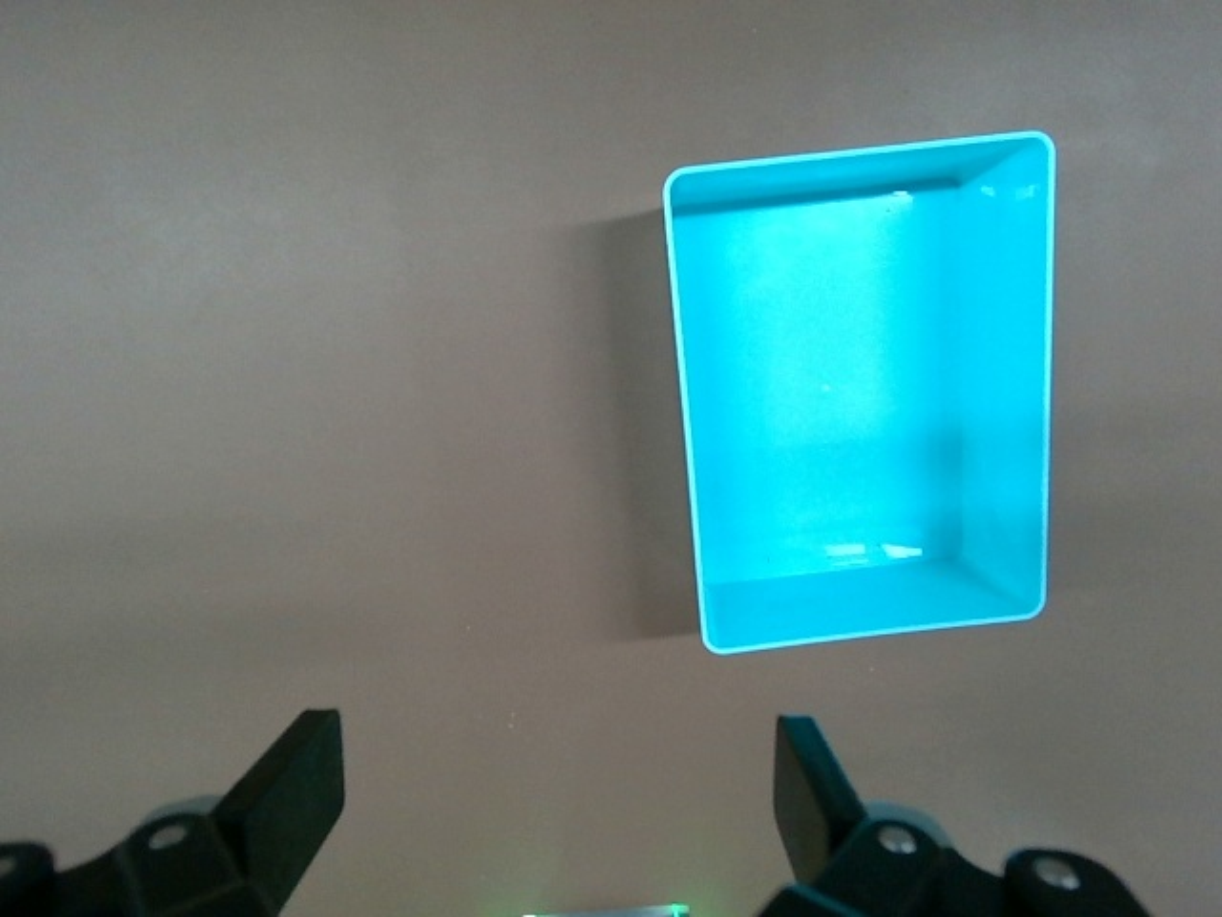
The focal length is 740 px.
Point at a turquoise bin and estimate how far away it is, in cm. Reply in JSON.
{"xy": [863, 291], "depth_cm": 56.3}
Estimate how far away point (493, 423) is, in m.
0.58
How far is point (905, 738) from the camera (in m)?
0.64
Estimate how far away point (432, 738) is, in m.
0.63
